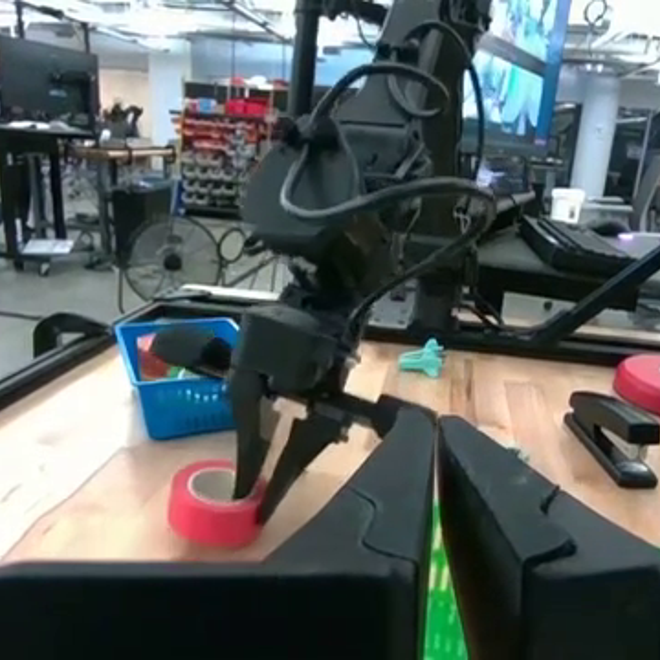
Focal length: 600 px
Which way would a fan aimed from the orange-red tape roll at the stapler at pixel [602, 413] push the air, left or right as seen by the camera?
right

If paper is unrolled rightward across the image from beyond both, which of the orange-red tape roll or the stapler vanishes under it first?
the orange-red tape roll

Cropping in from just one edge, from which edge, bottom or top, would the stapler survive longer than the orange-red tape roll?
bottom

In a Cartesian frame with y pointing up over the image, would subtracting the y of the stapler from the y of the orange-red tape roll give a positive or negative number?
negative

